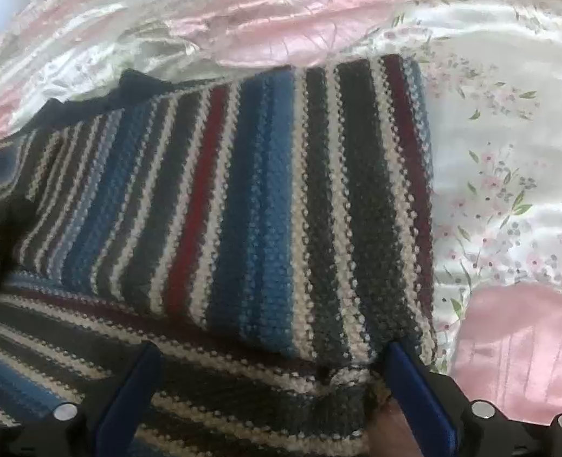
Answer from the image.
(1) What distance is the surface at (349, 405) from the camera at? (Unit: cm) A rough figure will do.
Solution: About 10 centimetres.
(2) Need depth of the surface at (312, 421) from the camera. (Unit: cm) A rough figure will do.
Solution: About 11 centimetres.
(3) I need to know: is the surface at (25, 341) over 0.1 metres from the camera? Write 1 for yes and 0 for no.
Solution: 1
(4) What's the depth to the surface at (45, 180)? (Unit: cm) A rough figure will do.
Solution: About 23 centimetres.
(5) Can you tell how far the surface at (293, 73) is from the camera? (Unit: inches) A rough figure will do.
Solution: About 8 inches.
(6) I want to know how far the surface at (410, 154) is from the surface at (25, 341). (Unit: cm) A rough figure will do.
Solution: About 25 centimetres.
